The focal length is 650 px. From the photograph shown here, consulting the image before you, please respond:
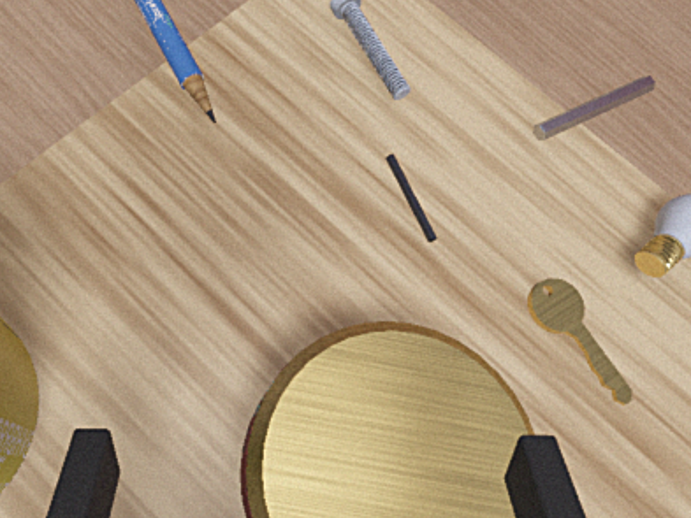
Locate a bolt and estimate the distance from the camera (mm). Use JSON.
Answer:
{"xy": [368, 41], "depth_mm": 261}

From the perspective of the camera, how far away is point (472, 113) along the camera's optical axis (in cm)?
27.0

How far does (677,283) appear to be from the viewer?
0.860 feet

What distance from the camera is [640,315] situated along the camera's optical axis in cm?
25.4

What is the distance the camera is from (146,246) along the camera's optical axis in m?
0.222

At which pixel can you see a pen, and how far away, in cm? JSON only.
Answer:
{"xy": [162, 27], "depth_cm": 24.3}

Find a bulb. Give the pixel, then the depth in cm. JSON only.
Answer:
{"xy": [683, 232], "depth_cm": 24.7}

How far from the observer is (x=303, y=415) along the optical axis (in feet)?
0.588

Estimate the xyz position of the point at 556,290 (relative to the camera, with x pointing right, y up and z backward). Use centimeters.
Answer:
(7.6, -1.1, -24.6)

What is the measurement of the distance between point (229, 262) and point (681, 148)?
0.196 metres

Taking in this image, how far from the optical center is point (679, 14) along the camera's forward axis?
1.033 feet

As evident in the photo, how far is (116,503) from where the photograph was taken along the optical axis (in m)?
0.192

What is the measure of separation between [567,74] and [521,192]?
0.065 m

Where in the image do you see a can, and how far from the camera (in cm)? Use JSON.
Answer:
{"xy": [387, 483], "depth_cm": 17.8}

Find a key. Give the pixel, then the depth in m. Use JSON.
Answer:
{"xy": [568, 322], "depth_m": 0.243}

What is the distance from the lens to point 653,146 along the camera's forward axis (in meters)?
0.285

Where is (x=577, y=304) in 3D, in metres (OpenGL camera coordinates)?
(0.083, -0.016, -0.246)
